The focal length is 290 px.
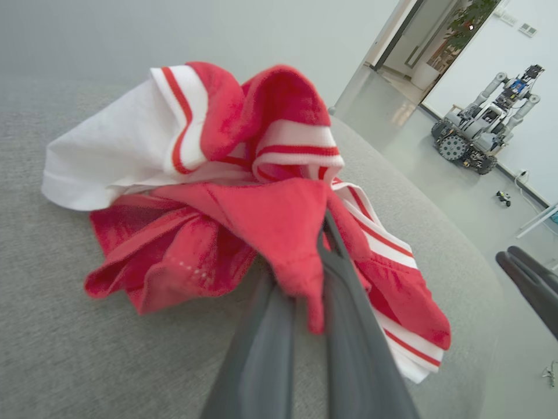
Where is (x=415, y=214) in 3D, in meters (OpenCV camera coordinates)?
(0.215, 0.007, 0.430)

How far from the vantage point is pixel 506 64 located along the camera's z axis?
283.6 centimetres

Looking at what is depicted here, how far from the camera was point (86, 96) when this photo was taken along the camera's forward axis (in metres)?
0.28

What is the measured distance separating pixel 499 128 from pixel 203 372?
3.08 metres

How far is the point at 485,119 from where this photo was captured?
230.9cm

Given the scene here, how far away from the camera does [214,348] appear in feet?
0.55

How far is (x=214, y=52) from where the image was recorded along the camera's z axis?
64.7 cm

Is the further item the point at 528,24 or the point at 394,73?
the point at 394,73

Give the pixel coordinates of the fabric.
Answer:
[300, 233]

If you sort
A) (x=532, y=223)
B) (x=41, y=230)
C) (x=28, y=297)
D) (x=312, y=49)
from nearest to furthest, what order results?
1. (x=28, y=297)
2. (x=41, y=230)
3. (x=312, y=49)
4. (x=532, y=223)

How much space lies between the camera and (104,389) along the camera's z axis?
13.4 centimetres

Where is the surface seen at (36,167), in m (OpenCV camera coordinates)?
(-0.160, -0.028, 0.192)

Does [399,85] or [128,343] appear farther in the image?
[399,85]

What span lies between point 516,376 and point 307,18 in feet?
4.03

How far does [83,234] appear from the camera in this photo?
0.18 meters

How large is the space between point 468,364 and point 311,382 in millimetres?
207

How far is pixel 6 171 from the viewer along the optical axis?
181mm

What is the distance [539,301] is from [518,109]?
3.00 metres
